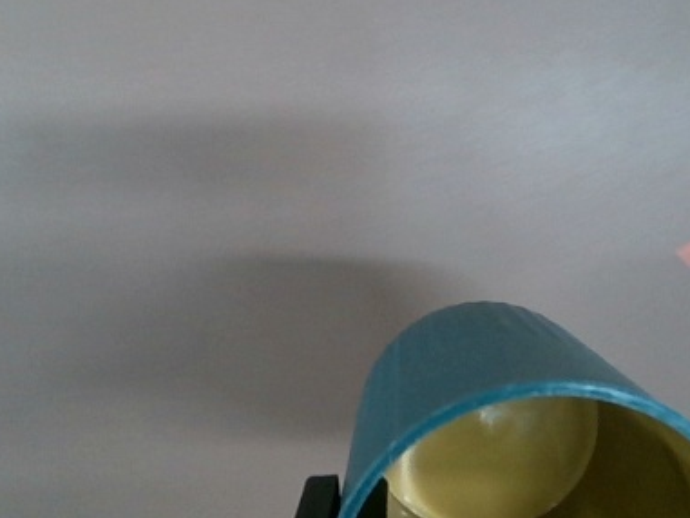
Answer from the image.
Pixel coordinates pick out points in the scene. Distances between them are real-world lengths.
Length of the straight line joining the point at x=163, y=424 and the point at x=328, y=395? Roughly is fine.
Answer:
8 centimeters
Locate the cup with one point.
Answer:
x=558, y=495
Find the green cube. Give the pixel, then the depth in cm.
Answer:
This image doesn't seem to have a green cube in it.
